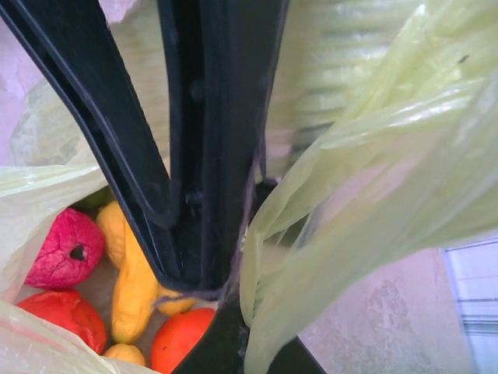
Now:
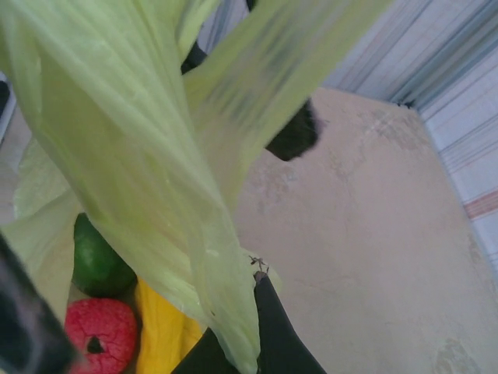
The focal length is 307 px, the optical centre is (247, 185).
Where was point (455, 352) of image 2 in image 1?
[389, 292]
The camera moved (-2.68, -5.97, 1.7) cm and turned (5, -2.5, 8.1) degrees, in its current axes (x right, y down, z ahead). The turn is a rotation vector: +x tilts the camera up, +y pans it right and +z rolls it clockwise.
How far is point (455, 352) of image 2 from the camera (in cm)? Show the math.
In image 1: (389, 292)
Lens distortion: small
With the camera's turn undone = (389, 292) rotated by (-5, 2.5, -8.1) degrees = (427, 302)
Parallax in y = 302 - 352 = -50 px
Pixels from centre = 302 - 185 = 117 px
Depth = (focal length * move down - pixels from centre * move ahead) / parallax = (307 * (-5.97) - 117 * 1.7) / (-50) = (-1832.79 - 198.9) / (-50) = -2031.69 / (-50) = 40.6 cm
